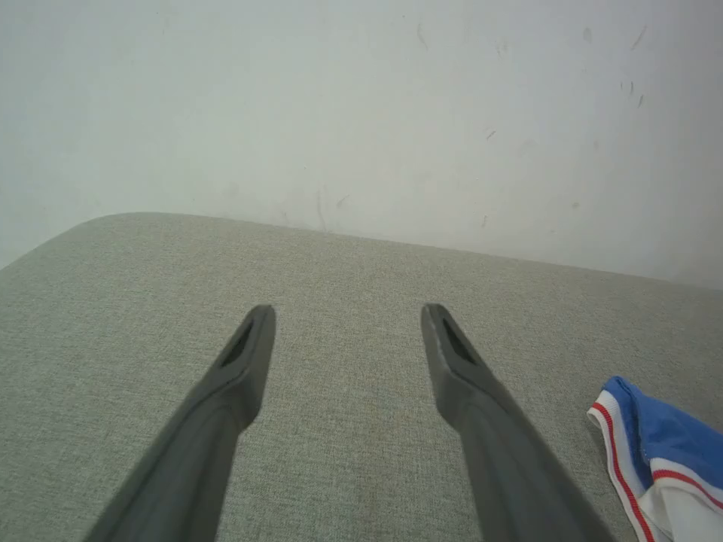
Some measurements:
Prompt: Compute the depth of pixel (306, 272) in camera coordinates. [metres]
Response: About 0.376 m.

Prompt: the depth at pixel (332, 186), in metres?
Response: About 0.583 m.

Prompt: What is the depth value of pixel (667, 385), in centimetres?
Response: About 28.0 cm.

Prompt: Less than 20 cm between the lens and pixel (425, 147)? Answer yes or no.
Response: No.

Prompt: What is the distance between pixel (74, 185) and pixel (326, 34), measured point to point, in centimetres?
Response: About 50.8 cm.

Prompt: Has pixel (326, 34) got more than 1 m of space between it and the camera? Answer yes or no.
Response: No.

